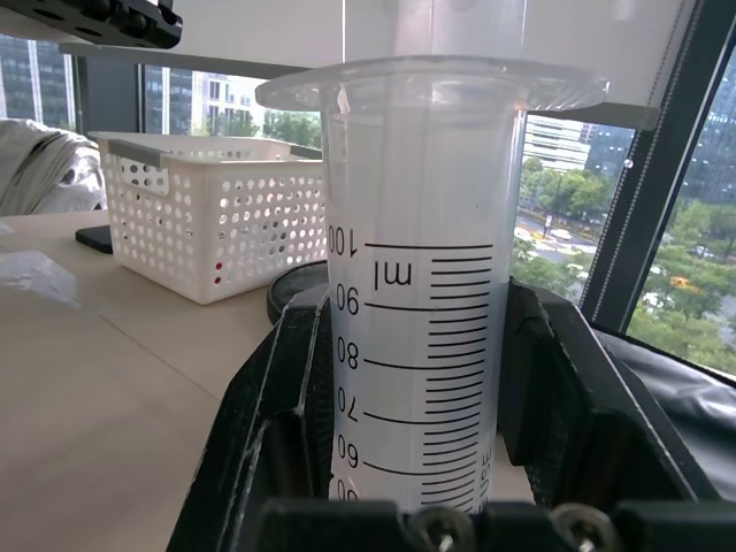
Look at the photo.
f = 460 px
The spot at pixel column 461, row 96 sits 7.0 cm from the camera.
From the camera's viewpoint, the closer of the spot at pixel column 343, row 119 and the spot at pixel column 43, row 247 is the spot at pixel column 343, row 119.
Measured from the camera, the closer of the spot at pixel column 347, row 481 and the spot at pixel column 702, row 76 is the spot at pixel column 347, row 481.
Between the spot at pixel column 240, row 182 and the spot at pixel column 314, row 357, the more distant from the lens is the spot at pixel column 240, row 182.
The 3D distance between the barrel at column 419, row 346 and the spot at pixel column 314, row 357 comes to 1.8 cm.
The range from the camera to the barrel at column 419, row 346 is 7.6 cm.
